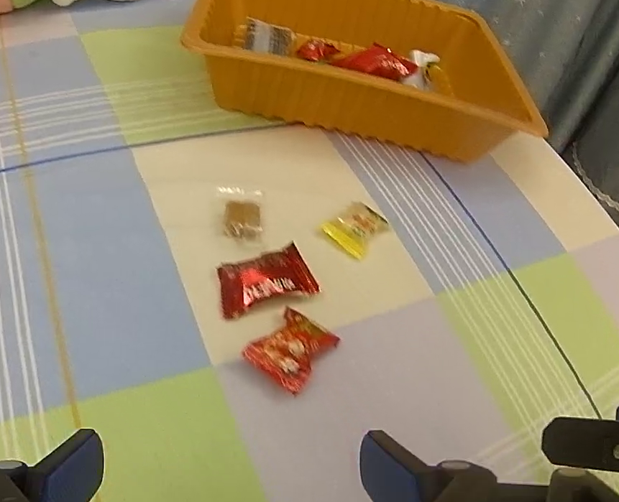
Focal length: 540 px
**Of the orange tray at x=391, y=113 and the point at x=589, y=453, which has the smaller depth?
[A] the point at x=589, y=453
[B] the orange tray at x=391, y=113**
[A] the point at x=589, y=453

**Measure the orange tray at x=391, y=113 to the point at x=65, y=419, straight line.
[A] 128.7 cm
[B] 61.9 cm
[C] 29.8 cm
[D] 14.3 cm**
[C] 29.8 cm

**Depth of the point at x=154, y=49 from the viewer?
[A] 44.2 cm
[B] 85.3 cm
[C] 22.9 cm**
[A] 44.2 cm

